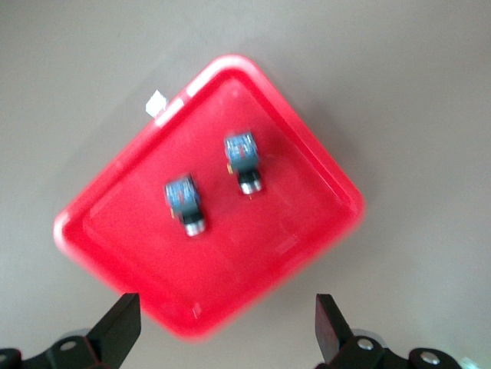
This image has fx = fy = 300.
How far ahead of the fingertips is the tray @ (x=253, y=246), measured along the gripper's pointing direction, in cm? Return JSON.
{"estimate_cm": 25}

